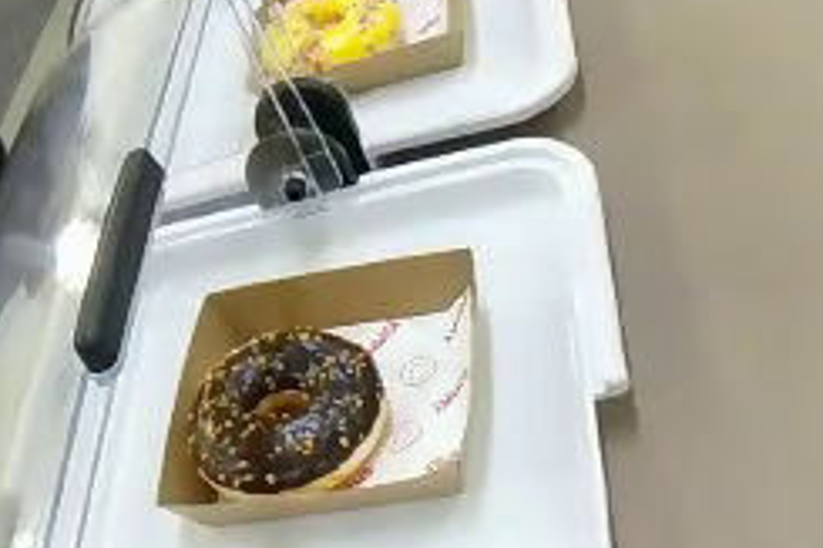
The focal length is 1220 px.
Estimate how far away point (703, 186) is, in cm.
61.5
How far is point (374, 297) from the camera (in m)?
0.60
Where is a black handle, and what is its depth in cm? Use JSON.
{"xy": [105, 307], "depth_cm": 35.6}
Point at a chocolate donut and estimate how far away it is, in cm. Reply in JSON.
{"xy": [290, 408], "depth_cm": 54.3}
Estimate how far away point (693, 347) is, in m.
0.55
